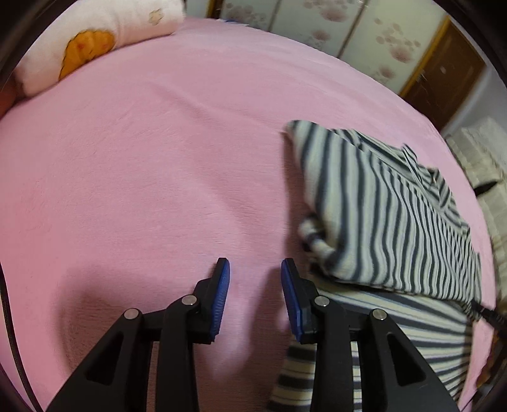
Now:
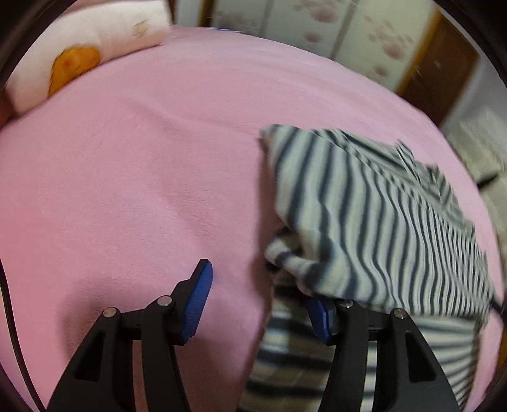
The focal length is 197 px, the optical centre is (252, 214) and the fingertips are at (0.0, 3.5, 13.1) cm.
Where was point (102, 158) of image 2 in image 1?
[131, 140]
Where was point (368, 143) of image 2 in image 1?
[378, 144]
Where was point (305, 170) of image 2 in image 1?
[326, 165]
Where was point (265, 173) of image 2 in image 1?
[292, 165]
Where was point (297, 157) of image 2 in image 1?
[318, 153]
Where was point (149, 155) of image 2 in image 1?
[182, 139]
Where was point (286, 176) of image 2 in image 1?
[311, 170]
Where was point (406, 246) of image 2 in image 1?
[407, 233]
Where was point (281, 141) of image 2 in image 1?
[303, 137]
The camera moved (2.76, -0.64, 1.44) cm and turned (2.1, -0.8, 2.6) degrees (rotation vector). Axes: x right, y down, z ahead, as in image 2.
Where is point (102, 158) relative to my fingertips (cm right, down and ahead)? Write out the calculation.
Match in image 1: (131, 140)
Lens distortion: too large to triangulate
Depth by eye ≈ 14.3 cm
Right of the camera ≈ -14.6 cm
Down from the camera ≈ -5.4 cm
Offset = (right, down, depth) - fingertips = (-14.6, -5.4, 14.3) - (0.0, 3.5, 13.1) = (-14.6, -8.9, 1.2) cm
Would the fingertips close on that exact spot? no
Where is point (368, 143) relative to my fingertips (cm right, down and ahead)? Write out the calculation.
Match in image 1: (378, 144)
Lens distortion: too large to triangulate
Depth by eye ≈ 22.0 cm
Right of the camera ≈ 15.7 cm
Down from the camera ≈ -9.6 cm
Offset = (right, down, depth) - fingertips = (15.7, -9.6, 22.0) - (0.0, 3.5, 13.1) = (15.7, -13.1, 8.9) cm
Would the fingertips close on that exact spot? no
